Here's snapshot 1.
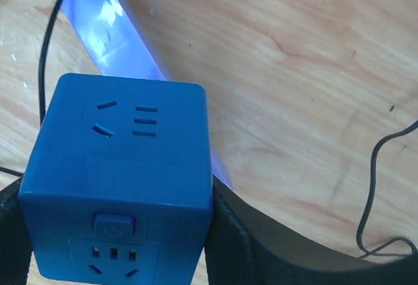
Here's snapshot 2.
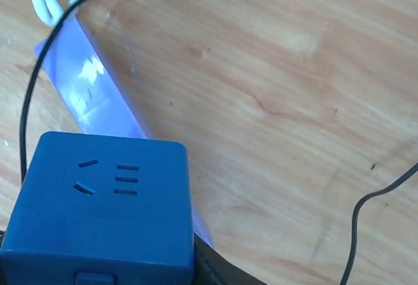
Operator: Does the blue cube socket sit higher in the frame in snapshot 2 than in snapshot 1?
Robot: no
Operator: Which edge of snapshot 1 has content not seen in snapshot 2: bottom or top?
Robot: bottom
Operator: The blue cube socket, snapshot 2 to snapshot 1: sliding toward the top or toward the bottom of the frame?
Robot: toward the top
